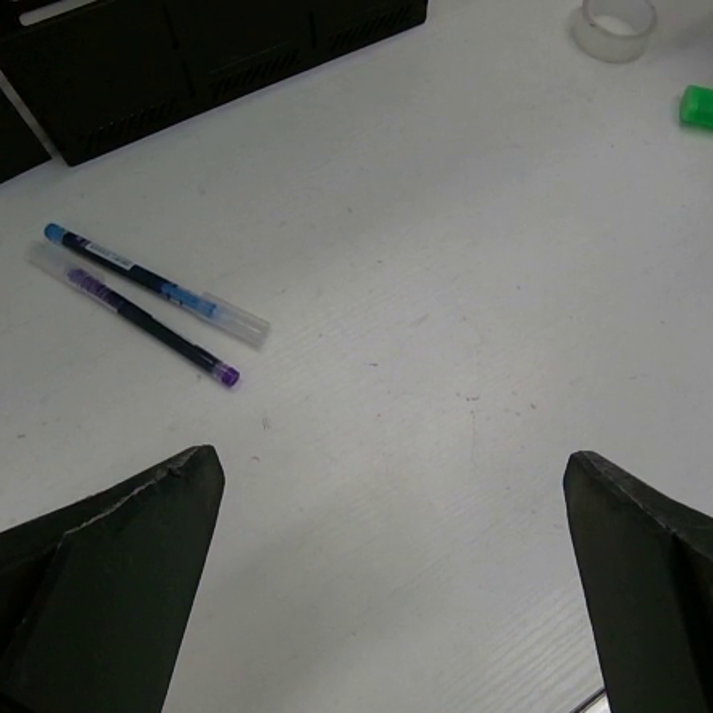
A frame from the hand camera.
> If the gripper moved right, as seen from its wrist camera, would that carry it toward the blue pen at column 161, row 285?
no
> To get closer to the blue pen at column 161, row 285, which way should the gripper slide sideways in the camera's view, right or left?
left
